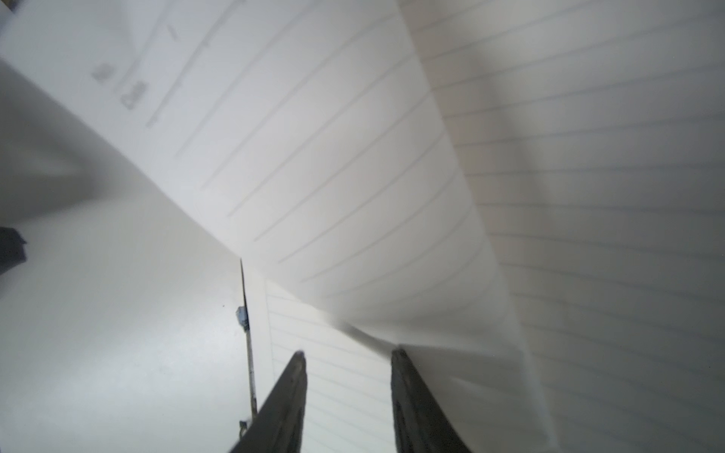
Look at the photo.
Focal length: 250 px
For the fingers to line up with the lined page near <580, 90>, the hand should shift 2.1in right.
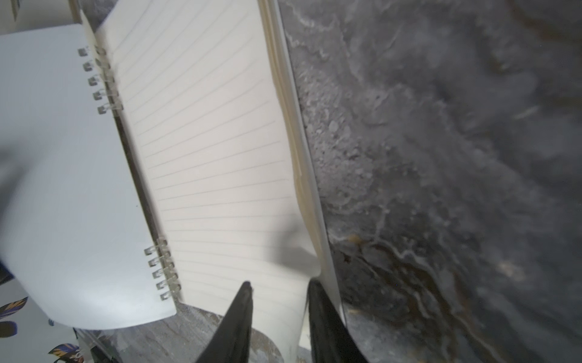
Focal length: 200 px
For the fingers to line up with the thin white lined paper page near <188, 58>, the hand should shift 1.9in left.
